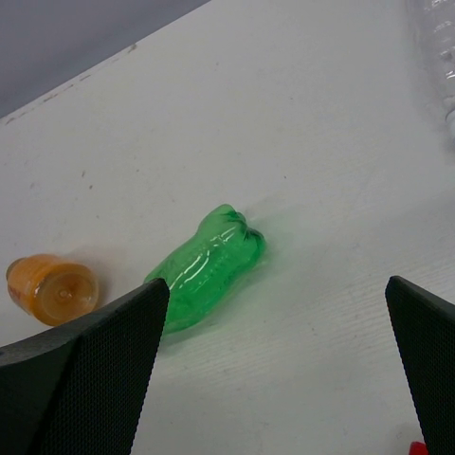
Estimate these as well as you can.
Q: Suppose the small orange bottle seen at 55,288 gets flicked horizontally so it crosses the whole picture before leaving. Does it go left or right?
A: right
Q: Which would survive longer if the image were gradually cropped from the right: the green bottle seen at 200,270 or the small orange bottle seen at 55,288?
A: the small orange bottle
